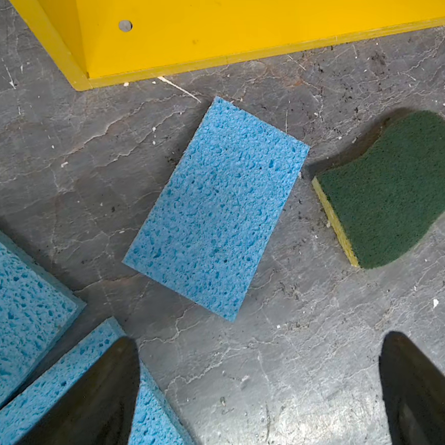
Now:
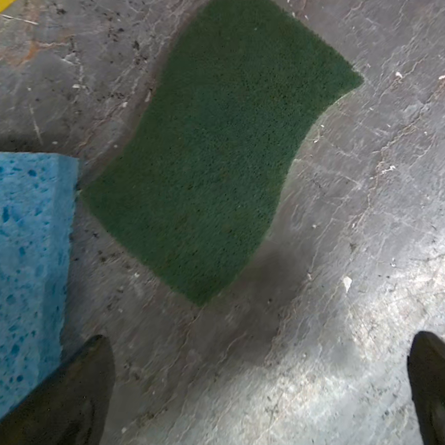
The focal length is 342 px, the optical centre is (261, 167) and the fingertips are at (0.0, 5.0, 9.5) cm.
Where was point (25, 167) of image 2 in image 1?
[290, 144]
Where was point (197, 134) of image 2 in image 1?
[397, 175]
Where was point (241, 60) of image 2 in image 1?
[429, 150]
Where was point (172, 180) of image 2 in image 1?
[378, 192]
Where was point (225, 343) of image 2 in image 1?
[355, 303]
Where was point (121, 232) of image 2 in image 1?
[341, 206]
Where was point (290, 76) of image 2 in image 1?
out of view
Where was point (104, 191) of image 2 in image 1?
[336, 179]
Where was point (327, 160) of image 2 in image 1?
[443, 227]
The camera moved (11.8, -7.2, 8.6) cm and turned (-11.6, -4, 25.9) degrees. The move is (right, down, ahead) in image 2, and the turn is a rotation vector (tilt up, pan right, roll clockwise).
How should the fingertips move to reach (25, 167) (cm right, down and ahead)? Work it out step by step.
Same point in image 1: (290, 144)
Lens distortion: small
Corrected for the turn = (290, 144) rotated by (11.6, 4, -25.9) degrees = (286, 58)
Disparity in x = 286 - 25 = 261 px
Pixels from centre = 286 - 261 = 25 px
Depth = (focal length * move right - pixels from centre * move ahead) / disparity = (342 * 11.8 - 25 * 8.6) / 261 = (4035.6 - 215) / 261 = 3820.6 / 261 = 14.6 cm
Right of the camera = (x - centre x) * depth / focal length = (25 - 261) * 14.6 / 342 = -10.1 cm
Down from the camera = (y - centre y) * depth / focal length = (167 - 167) * 14.6 / 342 = 0.0 cm
From the fingertips = (right, down, depth) - fingertips = (-10.1, 0.0, 14.6) - (0.0, 5.0, 9.5) = (-10.1, -5.0, 5.1) cm
Between the fingers? no
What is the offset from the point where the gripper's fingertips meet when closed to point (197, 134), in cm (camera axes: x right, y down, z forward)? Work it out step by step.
Same point in image 1: (397, 175)
Lens distortion: small
Corrected for the turn = (397, 175) rotated by (11.6, 4, -25.9) degrees = (403, 36)
Disparity in x = 403 - 197 = 206 px
Pixels from centre = 403 - 261 = 142 px
Depth = (focal length * move right - pixels from centre * move ahead) / disparity = (342 * 11.8 - 142 * 8.6) / 206 = (4035.6 - 1221.2) / 206 = 2814.4 / 206 = 13.7 cm
Right of the camera = (x - centre x) * depth / focal length = (197 - 261) * 13.7 / 342 = -2.6 cm
Down from the camera = (y - centre y) * depth / focal length = (134 - 167) * 13.7 / 342 = -1.3 cm
From the fingertips = (right, down, depth) - fingertips = (-2.6, -1.3, 13.7) - (0.0, 5.0, 9.5) = (-2.6, -6.3, 4.2) cm
Between the fingers? no
